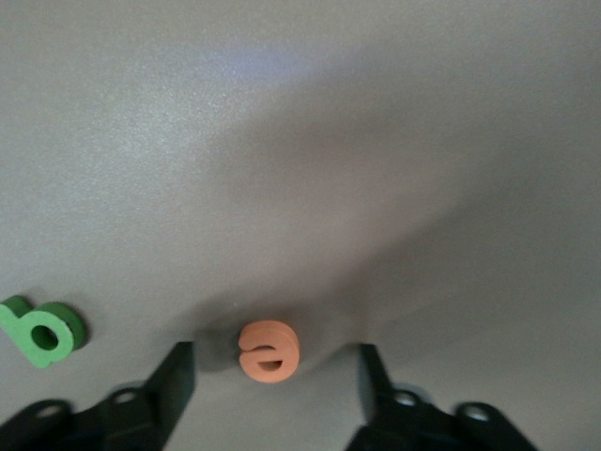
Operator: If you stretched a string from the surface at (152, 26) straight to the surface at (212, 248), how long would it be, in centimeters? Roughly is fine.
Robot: 8cm
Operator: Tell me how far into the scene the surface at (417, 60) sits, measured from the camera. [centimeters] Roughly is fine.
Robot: 13cm
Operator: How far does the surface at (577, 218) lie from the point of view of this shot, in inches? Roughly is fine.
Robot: 6in
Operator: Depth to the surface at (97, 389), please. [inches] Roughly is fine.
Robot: 6in
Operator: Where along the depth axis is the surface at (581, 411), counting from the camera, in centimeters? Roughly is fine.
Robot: 16cm
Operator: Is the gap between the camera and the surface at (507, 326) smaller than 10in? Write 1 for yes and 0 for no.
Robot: 1
